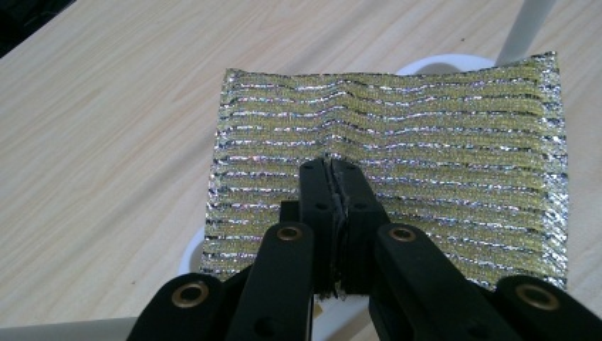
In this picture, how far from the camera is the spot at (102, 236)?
It's roughly 17.4 cm from the lens.
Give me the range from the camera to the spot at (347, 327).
Roughly 12.3 cm from the viewpoint.
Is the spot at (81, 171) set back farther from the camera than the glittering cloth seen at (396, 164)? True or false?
true
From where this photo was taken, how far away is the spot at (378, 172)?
The spot at (378, 172) sits about 12.6 cm away.
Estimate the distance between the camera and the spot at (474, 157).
Roughly 11.5 cm from the viewpoint.
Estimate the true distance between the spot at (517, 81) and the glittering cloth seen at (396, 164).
5.4 cm
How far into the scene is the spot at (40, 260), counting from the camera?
17.9 cm from the camera.
